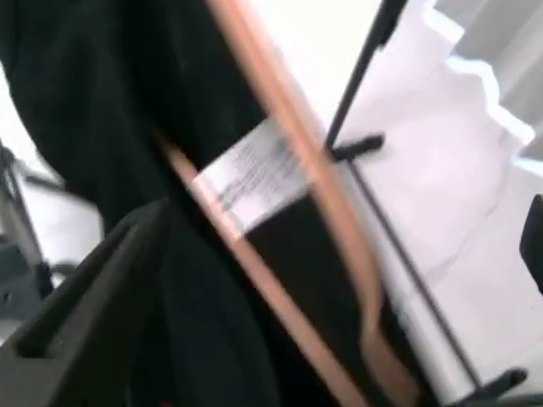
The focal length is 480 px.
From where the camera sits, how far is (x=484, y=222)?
1261 mm

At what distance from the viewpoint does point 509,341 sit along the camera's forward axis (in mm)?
1128

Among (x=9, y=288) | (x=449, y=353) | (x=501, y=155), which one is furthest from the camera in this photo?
(x=501, y=155)

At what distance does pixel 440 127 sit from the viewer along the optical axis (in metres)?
1.379

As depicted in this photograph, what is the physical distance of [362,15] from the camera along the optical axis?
152.7 centimetres

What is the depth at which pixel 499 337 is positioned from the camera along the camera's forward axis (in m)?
1.129

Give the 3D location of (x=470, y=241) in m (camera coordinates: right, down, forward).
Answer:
(0.535, 0.103, 1.234)

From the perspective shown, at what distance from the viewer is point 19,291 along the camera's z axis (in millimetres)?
410

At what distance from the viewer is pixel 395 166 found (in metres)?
1.310

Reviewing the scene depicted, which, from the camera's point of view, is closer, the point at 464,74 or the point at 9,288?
the point at 9,288

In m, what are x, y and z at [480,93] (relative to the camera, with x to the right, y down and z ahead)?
(0.649, -0.343, 1.438)

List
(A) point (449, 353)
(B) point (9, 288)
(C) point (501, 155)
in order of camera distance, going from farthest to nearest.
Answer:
(C) point (501, 155) → (A) point (449, 353) → (B) point (9, 288)

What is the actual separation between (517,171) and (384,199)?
1.414ft

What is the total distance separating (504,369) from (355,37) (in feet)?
3.434

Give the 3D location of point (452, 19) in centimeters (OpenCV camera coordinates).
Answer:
(56.3, -57.0, 145.1)

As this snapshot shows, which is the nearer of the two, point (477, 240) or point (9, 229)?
point (9, 229)

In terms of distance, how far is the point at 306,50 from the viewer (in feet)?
4.739

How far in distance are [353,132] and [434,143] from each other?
0.241 meters

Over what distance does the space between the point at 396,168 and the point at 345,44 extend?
1.443 feet

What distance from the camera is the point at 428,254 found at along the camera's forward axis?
3.966 ft

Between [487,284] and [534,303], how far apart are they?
13.6cm

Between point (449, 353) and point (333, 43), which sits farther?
point (333, 43)

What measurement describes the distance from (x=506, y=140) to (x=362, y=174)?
477 millimetres
